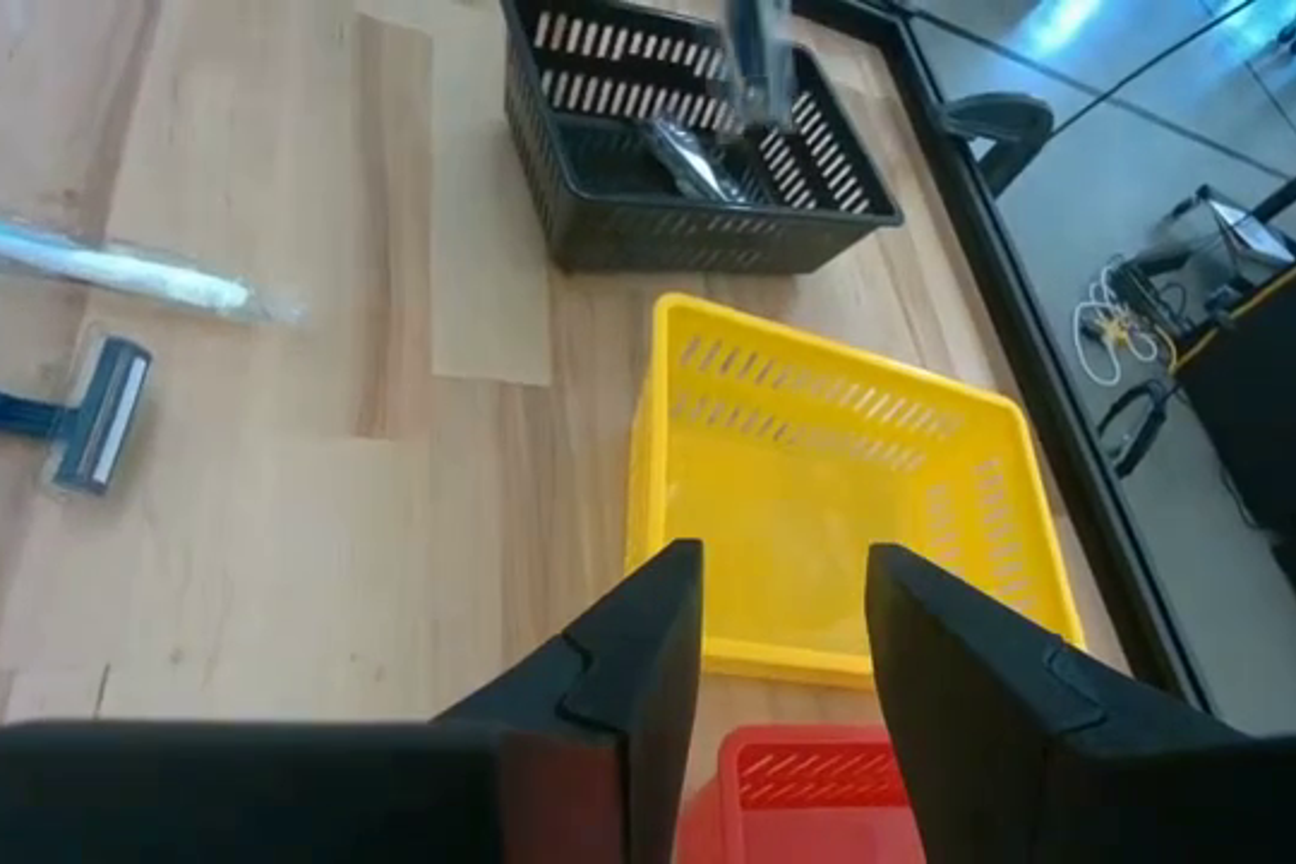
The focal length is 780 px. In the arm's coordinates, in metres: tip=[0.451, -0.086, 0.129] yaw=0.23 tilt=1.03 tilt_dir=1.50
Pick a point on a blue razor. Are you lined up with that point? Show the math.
Blue razor: at (87, 428)
Where the gripper would land if lowered straight down: (542, 765)
Gap right in the picture ~ -0.128 m
Gap up in the picture ~ 0.064 m
Picture right, in the arm's axes = (cos(yaw), sin(yaw)) = (cos(0.23), sin(0.23)) = (0.974, 0.228)
Picture up, in the arm's axes = (-sin(yaw), cos(yaw)) = (-0.228, 0.974)
Move = gap right * picture right + gap up * picture up = -0.128 * (0.974, 0.228) + 0.064 * (-0.228, 0.974) = (-0.139, 0.033) m
Target = tip + move = (0.451, -0.086) + (-0.139, 0.033) = (0.312, -0.053) m
Length of the move = sqrt((-0.139)**2 + 0.033**2) = 0.143 m
Lined up (within 0.02 m)? 0.143 >= 0.02, so no
